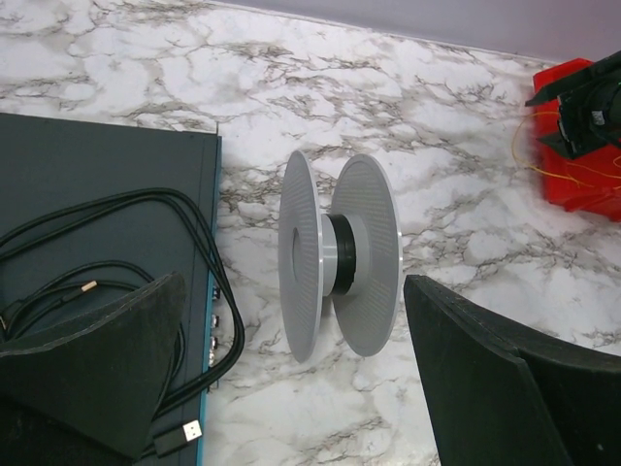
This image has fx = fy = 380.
**Question:** After a pan to centre the USB plug that stops halfway, on which side of centre does the USB plug remain, left or right?
**Answer:** left

**Question:** If this photo were flipped top-to-bottom, would the grey spool be to the left or right of the USB plug?
**Answer:** right

**Question:** Sweeping your gaze down the frame from its upper edge, which would you notice first, the grey spool or the USB plug?
**Answer:** the grey spool

